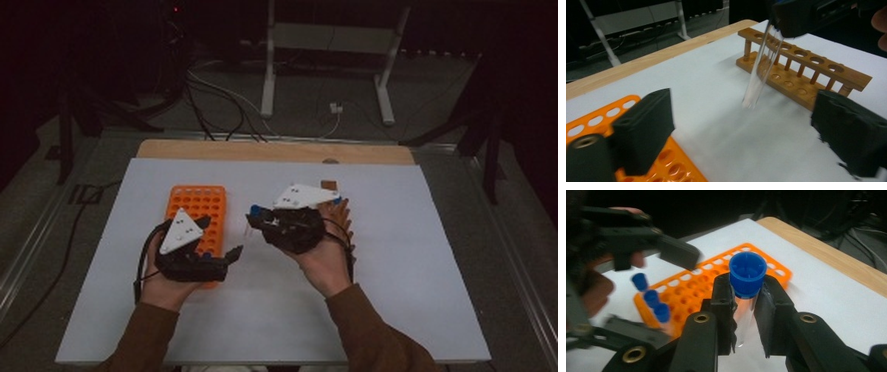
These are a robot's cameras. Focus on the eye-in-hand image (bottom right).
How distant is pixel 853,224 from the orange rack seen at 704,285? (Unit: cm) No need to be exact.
183 cm
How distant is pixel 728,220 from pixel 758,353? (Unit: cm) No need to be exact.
131 cm
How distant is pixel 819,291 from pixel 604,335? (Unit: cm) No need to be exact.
35 cm
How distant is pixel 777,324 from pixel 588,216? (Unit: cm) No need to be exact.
17 cm
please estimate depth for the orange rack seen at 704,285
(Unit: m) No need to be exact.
0.31 m
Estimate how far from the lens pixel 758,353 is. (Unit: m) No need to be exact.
0.27 m
